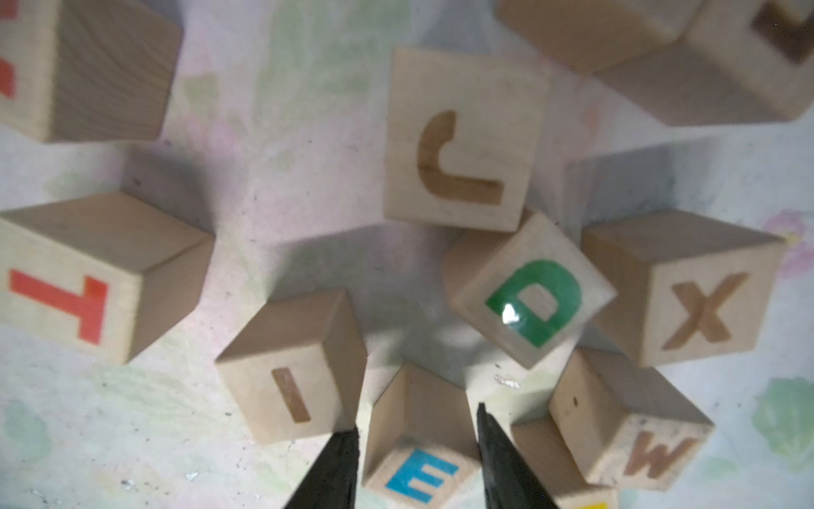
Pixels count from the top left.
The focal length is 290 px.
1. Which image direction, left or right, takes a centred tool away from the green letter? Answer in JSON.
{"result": "left"}
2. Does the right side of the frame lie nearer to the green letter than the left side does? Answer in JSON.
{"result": "yes"}
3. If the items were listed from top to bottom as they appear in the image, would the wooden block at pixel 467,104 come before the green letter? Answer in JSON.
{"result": "yes"}
